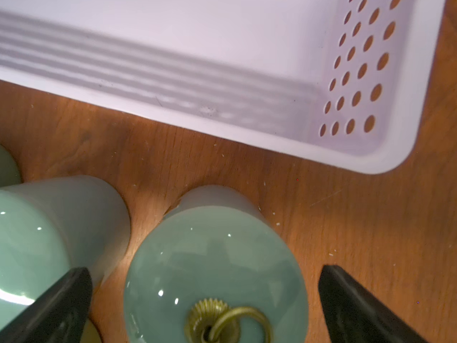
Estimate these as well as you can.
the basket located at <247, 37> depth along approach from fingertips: 14 cm
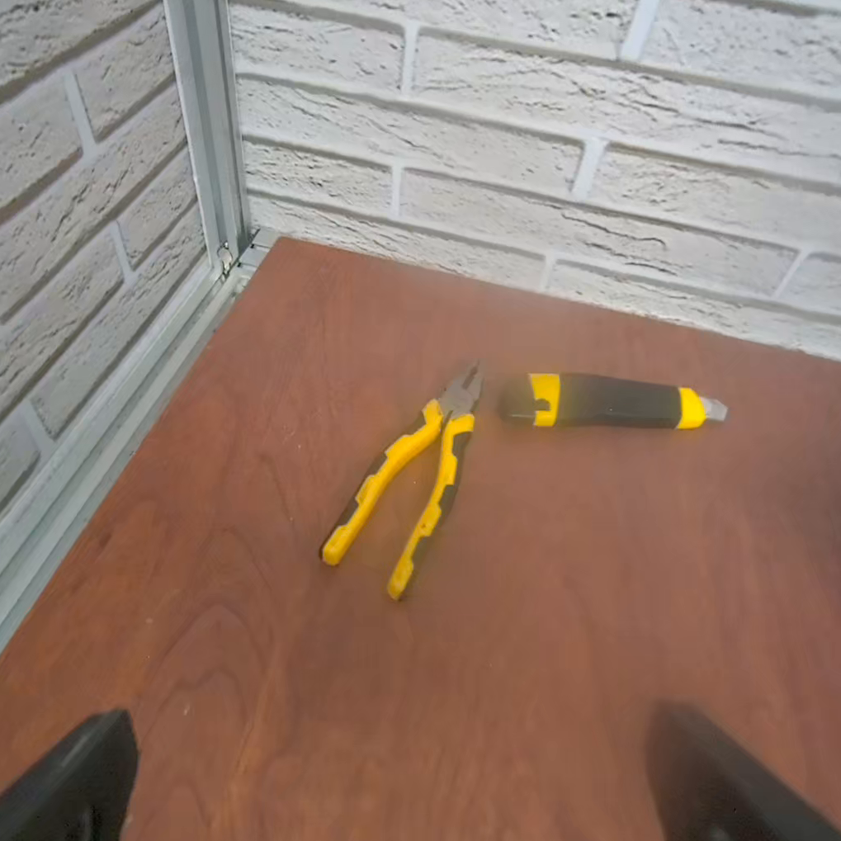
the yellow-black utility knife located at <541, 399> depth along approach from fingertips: 27 cm
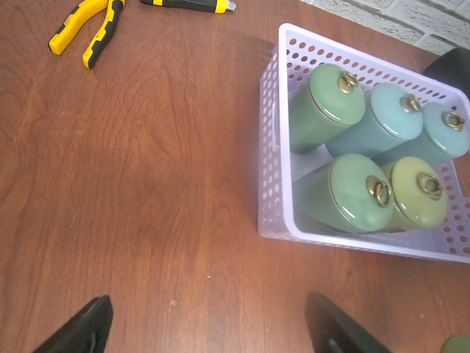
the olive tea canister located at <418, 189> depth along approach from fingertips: 14 cm
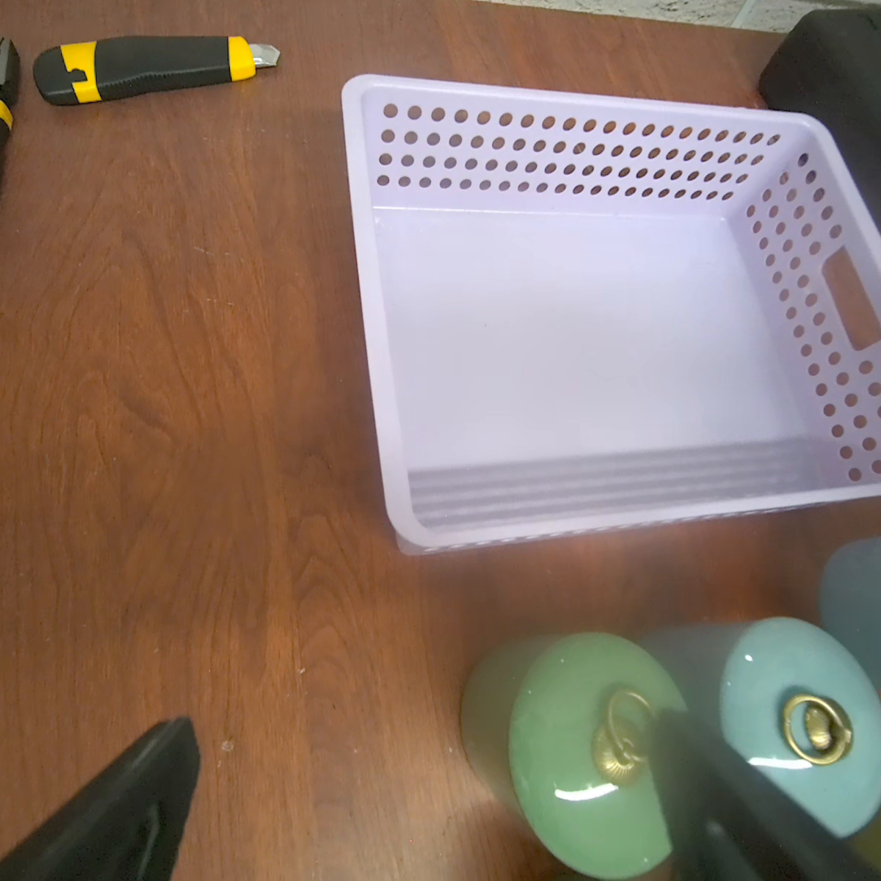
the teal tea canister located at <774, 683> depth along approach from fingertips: 8 cm
